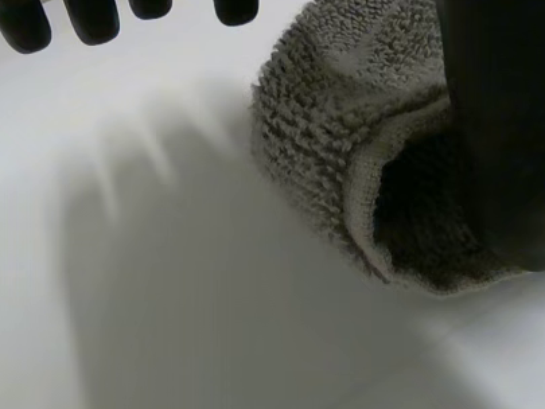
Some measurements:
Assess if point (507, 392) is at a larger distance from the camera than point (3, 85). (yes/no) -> No.
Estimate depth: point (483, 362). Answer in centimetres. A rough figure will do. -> 14
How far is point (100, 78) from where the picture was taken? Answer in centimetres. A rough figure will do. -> 31
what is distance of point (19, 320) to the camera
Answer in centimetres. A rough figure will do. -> 18
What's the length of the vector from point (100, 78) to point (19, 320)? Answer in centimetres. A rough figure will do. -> 17
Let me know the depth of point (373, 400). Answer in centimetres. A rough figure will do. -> 14
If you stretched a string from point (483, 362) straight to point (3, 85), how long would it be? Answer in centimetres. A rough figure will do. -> 33
